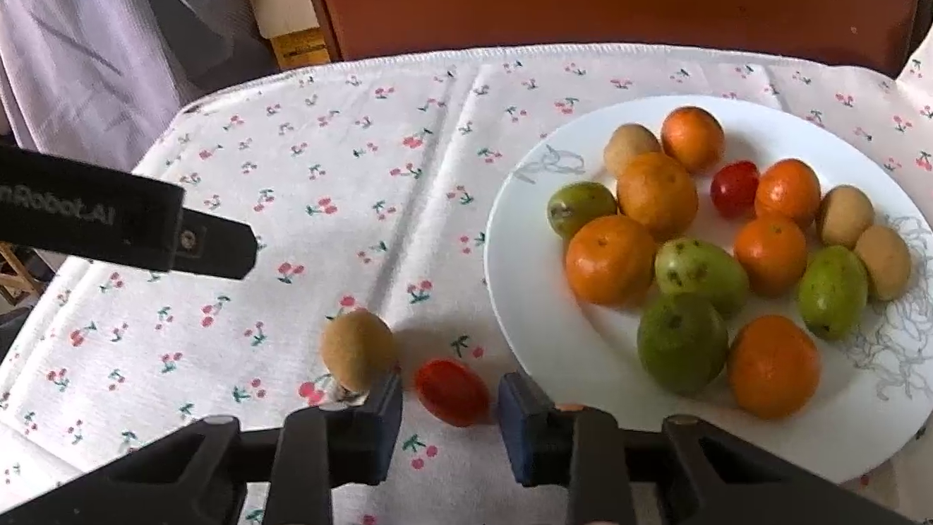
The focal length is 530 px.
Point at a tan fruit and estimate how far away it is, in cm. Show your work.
Position in the image: (356, 350)
Opposite edges: (328, 370), (390, 330)
Size in the image = sqrt((390 - 328)**2 + (370 - 330)**2) = 74 px
Actual size ~ 2.6 cm
Distance from the camera = focal length * actual size / size in the image = 530 * 2.6 / 74 = 18.6 cm
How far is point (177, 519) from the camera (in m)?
0.055
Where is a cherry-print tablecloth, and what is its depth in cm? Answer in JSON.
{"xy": [328, 180], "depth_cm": 28.0}
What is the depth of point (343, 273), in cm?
22.8
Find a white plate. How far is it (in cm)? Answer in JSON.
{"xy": [525, 237], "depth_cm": 20.4}
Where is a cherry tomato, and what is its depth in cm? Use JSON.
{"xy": [733, 188], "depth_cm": 19.4}
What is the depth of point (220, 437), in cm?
8.0
